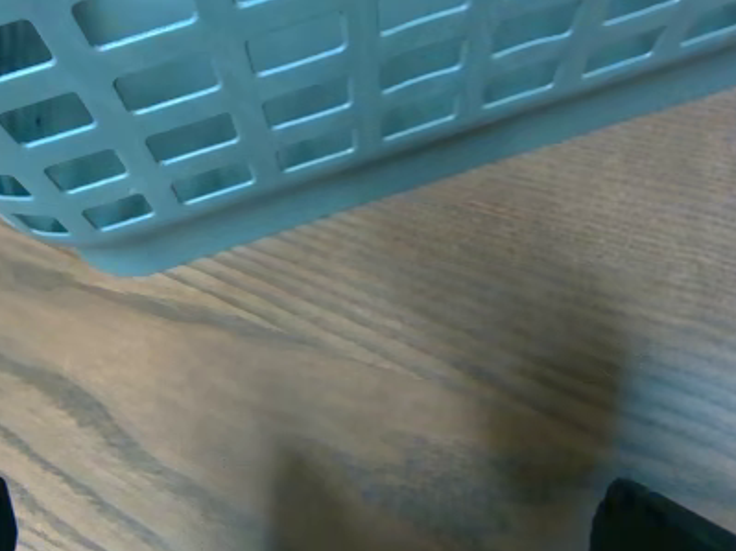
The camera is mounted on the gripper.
**Robot, how far forward along the approach axis is the basket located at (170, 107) from your fingertips (inches)? Roughly is fine. Don't use digits.**
Four inches.

**How far should the fingers shift up or down, in the wrist frame, to be in line with the basket (inches)? Roughly is fine. Don't use digits.**
Up two inches.

**Test item: indicate whether the basket is located left or right of the gripper.**
Left.

